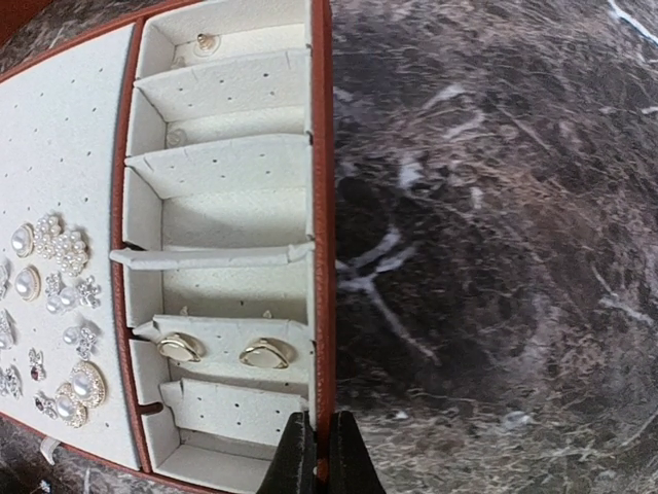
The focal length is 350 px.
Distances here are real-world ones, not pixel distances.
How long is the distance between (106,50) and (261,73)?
0.056m

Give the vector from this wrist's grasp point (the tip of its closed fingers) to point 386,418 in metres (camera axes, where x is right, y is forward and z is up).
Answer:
(0.027, 0.039, -0.018)

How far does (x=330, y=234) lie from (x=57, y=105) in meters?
0.102

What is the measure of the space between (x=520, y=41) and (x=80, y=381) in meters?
0.237

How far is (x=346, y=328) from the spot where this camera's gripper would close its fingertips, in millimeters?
48

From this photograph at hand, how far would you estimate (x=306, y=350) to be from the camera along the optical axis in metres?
0.089

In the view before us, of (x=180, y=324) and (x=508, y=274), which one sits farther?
(x=508, y=274)

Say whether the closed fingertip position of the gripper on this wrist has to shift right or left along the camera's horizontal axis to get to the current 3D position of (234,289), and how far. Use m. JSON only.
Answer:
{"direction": "left", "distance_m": 0.024}

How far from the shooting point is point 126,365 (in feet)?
0.284

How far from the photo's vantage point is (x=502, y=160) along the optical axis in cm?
13.7

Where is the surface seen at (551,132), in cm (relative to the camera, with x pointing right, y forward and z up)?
(11.0, 13.7, 5.5)

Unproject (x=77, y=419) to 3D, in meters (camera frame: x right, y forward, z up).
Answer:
(-0.080, 0.088, -0.056)

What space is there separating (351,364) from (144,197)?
3.84 inches

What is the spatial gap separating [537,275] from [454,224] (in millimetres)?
45

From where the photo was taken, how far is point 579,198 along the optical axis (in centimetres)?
13.4

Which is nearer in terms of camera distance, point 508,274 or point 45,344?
point 45,344

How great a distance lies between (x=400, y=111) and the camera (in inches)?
5.53

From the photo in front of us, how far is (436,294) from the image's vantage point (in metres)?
0.135

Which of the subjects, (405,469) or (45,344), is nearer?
(45,344)

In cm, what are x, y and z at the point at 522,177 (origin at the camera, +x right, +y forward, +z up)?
(9.0, 13.6, 3.1)

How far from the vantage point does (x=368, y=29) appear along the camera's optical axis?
0.144 metres

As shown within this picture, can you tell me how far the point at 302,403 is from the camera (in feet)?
0.301

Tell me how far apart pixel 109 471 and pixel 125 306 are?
125 mm

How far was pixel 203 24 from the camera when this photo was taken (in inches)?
3.54

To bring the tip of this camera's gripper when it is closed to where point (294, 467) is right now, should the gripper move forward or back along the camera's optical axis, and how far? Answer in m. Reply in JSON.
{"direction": "back", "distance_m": 0.028}
